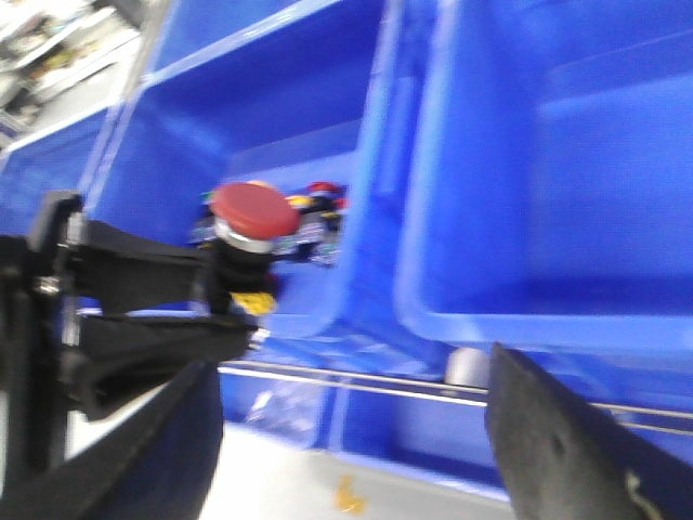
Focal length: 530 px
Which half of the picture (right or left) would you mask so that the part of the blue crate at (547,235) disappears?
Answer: Right.
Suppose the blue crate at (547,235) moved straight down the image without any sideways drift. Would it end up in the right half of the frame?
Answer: Yes.
